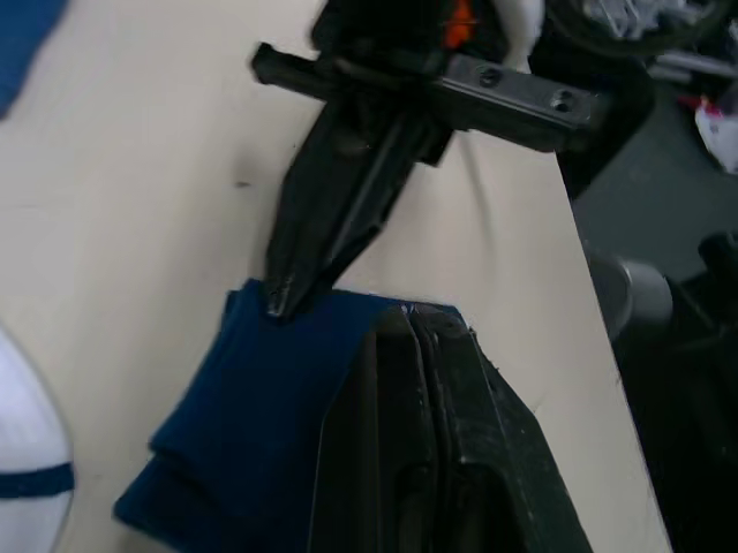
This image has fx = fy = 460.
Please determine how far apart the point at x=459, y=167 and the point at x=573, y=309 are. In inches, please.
Roughly 3.5 in.
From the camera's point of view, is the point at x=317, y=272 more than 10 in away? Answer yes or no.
No
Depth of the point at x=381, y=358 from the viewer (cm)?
Close to 7.4 cm.
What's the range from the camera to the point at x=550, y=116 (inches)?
Maybe 4.3 in.
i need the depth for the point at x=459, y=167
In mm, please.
The point at x=459, y=167 sits about 230 mm away.
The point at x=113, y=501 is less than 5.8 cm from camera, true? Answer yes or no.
No
